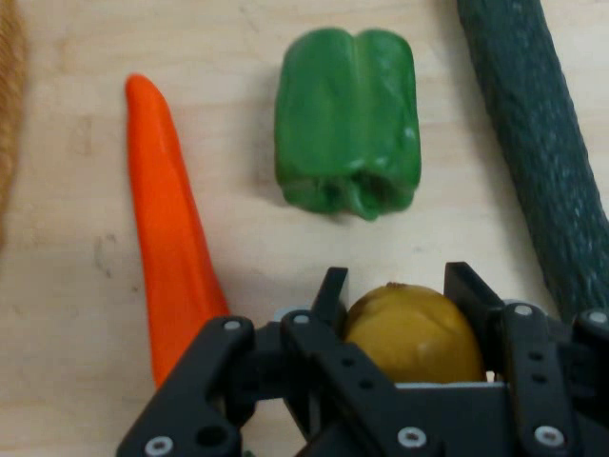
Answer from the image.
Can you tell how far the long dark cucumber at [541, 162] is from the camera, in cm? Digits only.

27.0

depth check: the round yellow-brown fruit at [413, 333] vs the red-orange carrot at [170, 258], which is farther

red-orange carrot

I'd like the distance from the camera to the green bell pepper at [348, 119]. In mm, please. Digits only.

246

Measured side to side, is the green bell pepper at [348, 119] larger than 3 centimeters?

Yes.

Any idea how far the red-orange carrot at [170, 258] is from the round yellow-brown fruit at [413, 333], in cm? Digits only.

13.9

